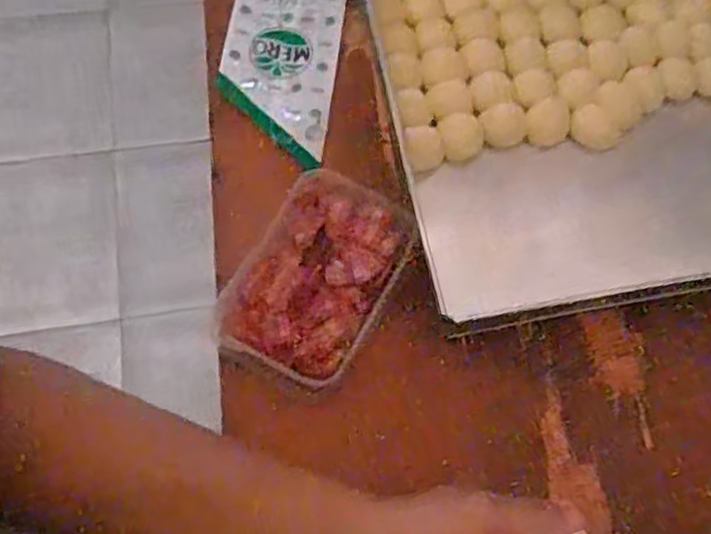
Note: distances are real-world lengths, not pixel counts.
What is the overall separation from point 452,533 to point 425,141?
417 mm

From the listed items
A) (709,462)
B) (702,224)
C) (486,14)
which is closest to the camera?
(709,462)

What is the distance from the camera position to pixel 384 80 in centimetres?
68.9

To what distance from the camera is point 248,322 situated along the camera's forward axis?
57.6 centimetres

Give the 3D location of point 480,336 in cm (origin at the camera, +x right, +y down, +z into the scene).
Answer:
(10.4, 5.8, 58.3)

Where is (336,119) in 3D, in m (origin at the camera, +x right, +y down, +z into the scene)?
(-0.018, -0.140, 0.675)

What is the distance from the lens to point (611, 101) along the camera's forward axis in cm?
68.6

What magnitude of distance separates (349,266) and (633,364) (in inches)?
10.11

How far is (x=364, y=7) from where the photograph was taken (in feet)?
2.364

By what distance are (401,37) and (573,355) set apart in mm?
353

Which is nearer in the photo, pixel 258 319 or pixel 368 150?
pixel 258 319

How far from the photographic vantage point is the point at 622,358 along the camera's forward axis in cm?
59.4

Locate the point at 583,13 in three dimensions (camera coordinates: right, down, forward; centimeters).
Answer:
(23.4, -26.0, 71.6)

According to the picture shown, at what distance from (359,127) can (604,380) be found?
1.047 ft

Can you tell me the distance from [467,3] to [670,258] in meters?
0.324

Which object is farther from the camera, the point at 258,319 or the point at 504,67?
the point at 504,67

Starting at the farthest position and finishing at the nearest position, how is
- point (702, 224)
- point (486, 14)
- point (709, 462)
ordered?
point (486, 14) > point (702, 224) > point (709, 462)

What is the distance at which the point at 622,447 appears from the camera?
0.579 metres

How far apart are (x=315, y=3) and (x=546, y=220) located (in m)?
0.322

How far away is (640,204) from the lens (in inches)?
25.84

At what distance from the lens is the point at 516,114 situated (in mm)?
678

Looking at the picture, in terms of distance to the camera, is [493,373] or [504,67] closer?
[493,373]

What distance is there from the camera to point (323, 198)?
63.1cm
